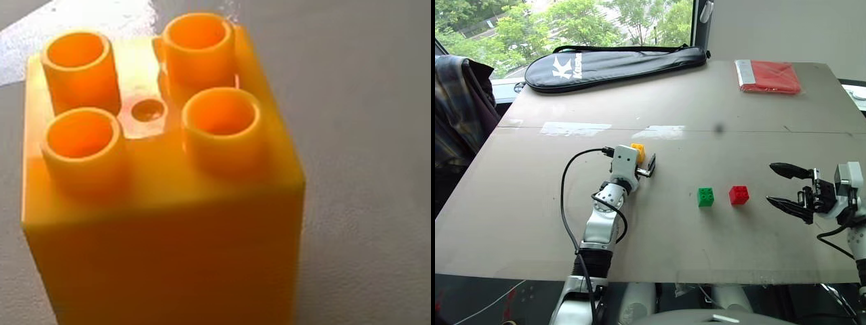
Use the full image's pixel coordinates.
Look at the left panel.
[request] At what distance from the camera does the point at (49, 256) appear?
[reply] About 0.076 m from the camera.
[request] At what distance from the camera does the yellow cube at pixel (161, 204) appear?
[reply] About 0.074 m from the camera.
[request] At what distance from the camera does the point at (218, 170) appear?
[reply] About 0.077 m from the camera.
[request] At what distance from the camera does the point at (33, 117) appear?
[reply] About 0.086 m from the camera.
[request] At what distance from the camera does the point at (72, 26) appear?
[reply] About 0.166 m from the camera.
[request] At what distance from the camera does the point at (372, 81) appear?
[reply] About 0.143 m from the camera.
